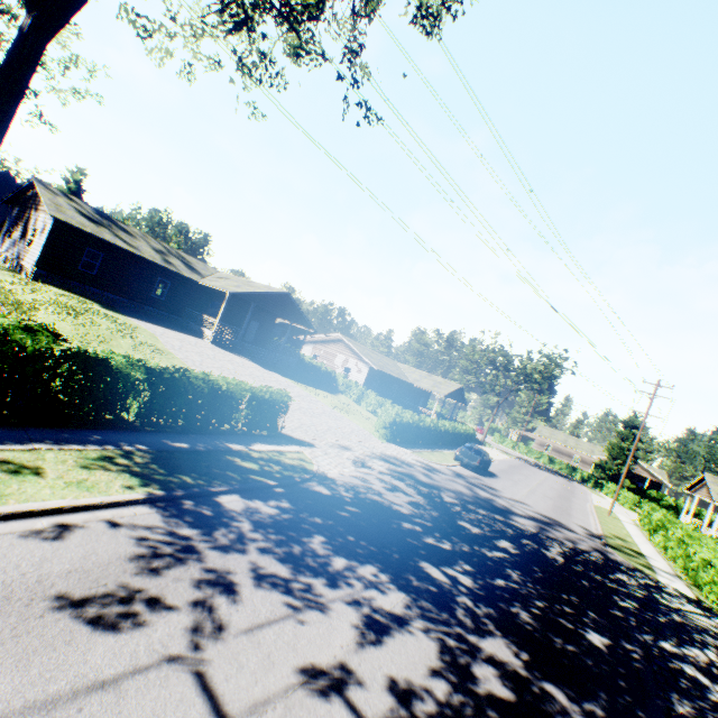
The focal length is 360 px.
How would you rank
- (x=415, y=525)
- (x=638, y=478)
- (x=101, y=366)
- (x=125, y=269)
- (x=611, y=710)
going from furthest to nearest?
(x=638, y=478) > (x=125, y=269) > (x=415, y=525) > (x=101, y=366) > (x=611, y=710)

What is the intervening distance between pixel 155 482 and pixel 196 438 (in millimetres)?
3509

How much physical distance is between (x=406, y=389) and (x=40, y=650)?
150 ft

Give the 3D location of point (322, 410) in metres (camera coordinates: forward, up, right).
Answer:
(23.97, -3.41, -2.43)

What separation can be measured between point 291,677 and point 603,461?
58.2 m

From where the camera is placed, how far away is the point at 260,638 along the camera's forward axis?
193 inches

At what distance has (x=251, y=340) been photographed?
37.7 m

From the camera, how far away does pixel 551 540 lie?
1557 centimetres

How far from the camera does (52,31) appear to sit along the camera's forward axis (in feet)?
26.0

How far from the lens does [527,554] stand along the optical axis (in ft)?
41.1

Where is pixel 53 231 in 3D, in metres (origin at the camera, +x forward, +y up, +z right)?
(22.66, 8.04, -19.29)

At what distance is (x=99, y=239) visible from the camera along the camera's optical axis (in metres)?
24.7

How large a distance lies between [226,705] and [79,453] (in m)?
5.97

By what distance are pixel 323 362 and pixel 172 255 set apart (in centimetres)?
1792

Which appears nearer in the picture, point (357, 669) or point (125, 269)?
point (357, 669)

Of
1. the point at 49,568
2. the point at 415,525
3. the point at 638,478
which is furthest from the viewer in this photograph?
the point at 638,478

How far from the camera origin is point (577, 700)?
616 cm

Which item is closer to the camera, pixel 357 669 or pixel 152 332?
pixel 357 669

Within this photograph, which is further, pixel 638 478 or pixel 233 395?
pixel 638 478

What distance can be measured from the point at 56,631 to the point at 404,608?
211 inches

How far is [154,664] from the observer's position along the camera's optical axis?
13.2 ft

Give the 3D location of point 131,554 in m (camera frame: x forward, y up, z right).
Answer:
(5.49, -2.99, -3.48)

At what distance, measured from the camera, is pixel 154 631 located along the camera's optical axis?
14.5ft
